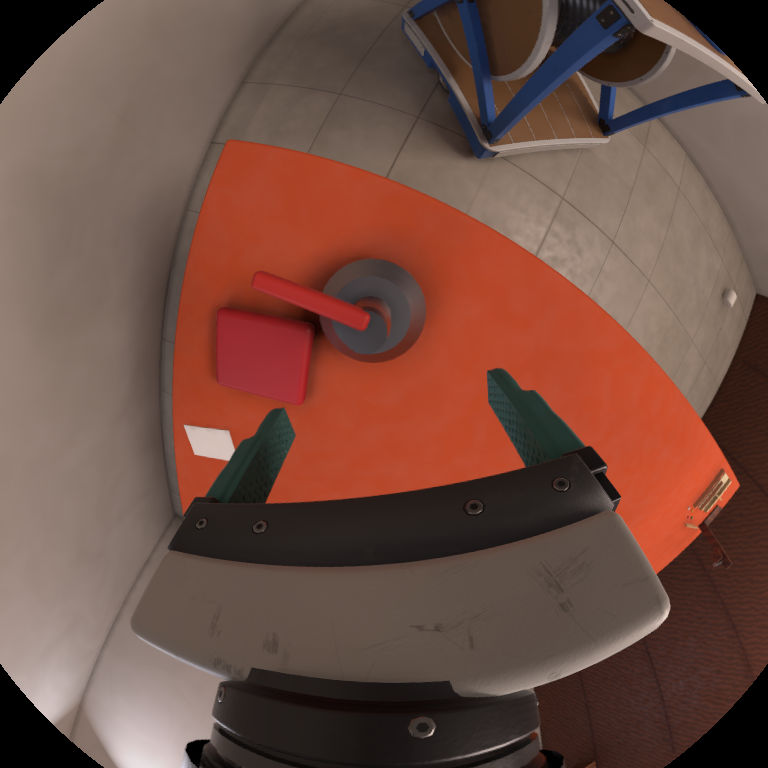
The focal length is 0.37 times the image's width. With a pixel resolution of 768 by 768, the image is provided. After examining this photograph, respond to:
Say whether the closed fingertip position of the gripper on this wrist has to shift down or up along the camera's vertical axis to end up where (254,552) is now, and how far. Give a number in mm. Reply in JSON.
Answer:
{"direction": "down", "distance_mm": 27}

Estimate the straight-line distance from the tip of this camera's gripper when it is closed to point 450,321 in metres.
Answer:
0.17

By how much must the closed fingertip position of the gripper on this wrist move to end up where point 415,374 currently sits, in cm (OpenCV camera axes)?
(3.5, -2.2, 16.9)

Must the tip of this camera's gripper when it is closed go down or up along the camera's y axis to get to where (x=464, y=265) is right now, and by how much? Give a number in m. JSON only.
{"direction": "up", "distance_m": 0.132}

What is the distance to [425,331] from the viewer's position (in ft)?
0.98

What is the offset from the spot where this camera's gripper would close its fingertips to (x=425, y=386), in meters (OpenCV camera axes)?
(0.047, -0.009, 0.175)

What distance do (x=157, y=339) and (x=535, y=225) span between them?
165.1cm

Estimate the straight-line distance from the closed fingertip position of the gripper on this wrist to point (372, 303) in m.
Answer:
0.09

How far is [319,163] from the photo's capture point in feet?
0.73

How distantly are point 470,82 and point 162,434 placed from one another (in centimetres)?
214.7

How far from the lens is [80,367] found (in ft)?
1.91

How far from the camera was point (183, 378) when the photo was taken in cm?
33.5

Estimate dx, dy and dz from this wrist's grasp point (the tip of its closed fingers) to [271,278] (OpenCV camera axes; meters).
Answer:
(-0.078, -0.084, 0.025)

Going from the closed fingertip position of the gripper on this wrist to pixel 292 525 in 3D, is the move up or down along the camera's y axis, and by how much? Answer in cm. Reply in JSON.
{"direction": "down", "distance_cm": 2.2}

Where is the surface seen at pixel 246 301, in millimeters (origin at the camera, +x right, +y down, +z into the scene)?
(-155, -93, 289)

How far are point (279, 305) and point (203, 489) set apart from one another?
1.272 feet

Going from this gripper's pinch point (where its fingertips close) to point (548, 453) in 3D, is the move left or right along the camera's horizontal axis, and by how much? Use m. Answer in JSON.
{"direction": "right", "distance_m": 0.051}

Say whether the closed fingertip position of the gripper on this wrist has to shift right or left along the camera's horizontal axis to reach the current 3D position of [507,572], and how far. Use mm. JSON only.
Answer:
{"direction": "right", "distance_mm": 20}

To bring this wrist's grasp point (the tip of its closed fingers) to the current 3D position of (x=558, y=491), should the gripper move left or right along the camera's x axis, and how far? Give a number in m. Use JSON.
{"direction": "right", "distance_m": 0.037}

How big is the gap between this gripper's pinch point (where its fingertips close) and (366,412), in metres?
0.20
